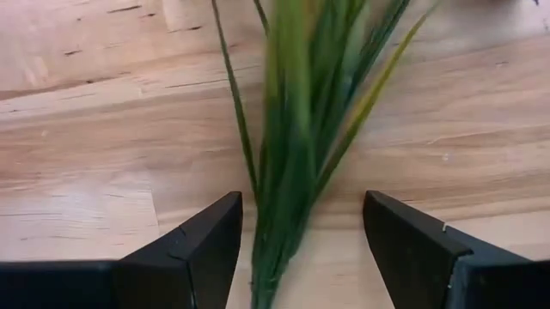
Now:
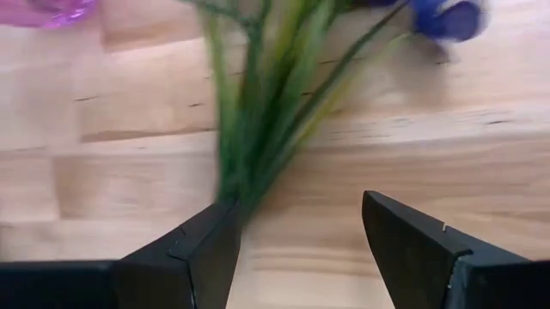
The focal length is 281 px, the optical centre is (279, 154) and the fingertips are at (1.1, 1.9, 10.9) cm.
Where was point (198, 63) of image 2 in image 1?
[67, 3]
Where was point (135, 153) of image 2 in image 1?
[8, 118]
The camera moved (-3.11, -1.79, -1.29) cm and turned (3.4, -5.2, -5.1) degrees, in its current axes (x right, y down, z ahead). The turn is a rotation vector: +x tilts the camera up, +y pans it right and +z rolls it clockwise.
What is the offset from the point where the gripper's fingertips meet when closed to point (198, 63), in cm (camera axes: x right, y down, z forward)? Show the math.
Same point in image 1: (67, 3)
Lens distortion: small
Without the rotation = (67, 3) rotated by (-3.4, 5.2, 5.1) degrees = (122, 16)
Disparity in x = 122 - 198 = -76 px
Pixels from centre = 122 - 279 = -157 px
Depth = (focal length · move right - pixels from centre · move ahead) / disparity = (281 · (-3.11) - (-157) · (-1.29)) / (-76) = (-873.91 - 202.53) / (-76) = -1076.44 / (-76) = 14.2 cm
Right of the camera = (x - centre x) · depth / focal length = (198 - 279) · 14.2 / 281 = -4.1 cm
Down from the camera = (y - centre y) · depth / focal length = (63 - 154) · 14.2 / 281 = -4.6 cm
From the fingertips = (right, down, depth) - fingertips = (-4.1, -4.6, 14.2) - (1.1, 1.9, 10.9) = (-5.2, -6.5, 3.3) cm
Between the fingers? no
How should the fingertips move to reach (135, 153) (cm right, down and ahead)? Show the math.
Same point in image 1: (8, 118)
Lens distortion: small
Without the rotation = (8, 118) rotated by (-3.4, 5.2, 5.1) degrees = (58, 116)
Disparity in x = 58 - 135 = -77 px
Pixels from centre = 58 - 279 = -221 px
Depth = (focal length · move right - pixels from centre · move ahead) / disparity = (281 · (-3.11) - (-221) · (-1.29)) / (-77) = (-873.91 - 285.09) / (-77) = -1159 / (-77) = 15.1 cm
Right of the camera = (x - centre x) · depth / focal length = (135 - 279) · 15.1 / 281 = -7.7 cm
Down from the camera = (y - centre y) · depth / focal length = (153 - 154) · 15.1 / 281 = -0.1 cm
From the fingertips = (right, down, depth) - fingertips = (-7.7, -0.1, 15.1) - (1.1, 1.9, 10.9) = (-8.8, -2.0, 4.2) cm
Between the fingers? no
